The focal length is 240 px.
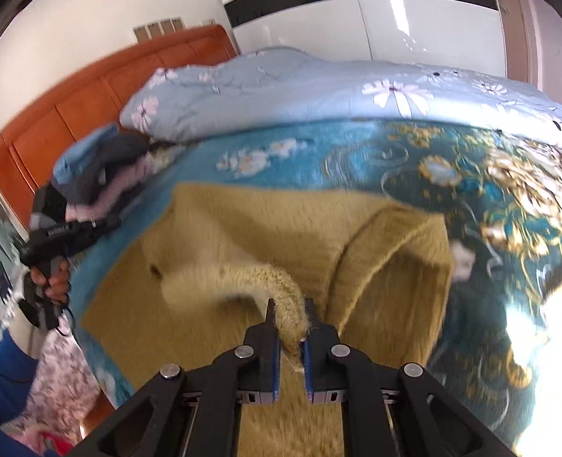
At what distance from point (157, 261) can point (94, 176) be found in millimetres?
255

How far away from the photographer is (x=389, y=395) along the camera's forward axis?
5.8 centimetres

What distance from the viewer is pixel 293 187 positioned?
35.9 centimetres

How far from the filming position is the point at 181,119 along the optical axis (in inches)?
30.75

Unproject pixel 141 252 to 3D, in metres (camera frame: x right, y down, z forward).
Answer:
(-0.218, 0.035, 0.321)

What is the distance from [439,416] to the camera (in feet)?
0.14

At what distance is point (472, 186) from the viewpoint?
0.799 feet

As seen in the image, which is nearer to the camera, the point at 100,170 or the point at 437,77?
the point at 100,170

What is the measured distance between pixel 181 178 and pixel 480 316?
62.8 centimetres

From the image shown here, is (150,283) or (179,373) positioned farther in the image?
(150,283)

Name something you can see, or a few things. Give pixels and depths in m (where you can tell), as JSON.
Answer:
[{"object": "teal floral bedspread", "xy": [405, 156], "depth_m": 0.337}, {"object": "orange wooden headboard", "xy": [76, 94]}, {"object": "rumpled pale blue flowered quilt", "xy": [308, 87], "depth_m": 0.685}, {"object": "mustard-yellow knitted sweater", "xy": [250, 226]}]

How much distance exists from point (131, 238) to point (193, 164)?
0.27 m

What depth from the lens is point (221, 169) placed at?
50.8 centimetres

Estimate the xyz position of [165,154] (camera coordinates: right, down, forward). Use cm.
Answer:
(-45.3, -29.5, 81.3)

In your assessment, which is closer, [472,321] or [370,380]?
[370,380]

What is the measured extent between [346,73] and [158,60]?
1.02 metres

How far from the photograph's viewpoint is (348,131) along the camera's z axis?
0.46m

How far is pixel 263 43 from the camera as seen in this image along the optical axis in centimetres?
147.8
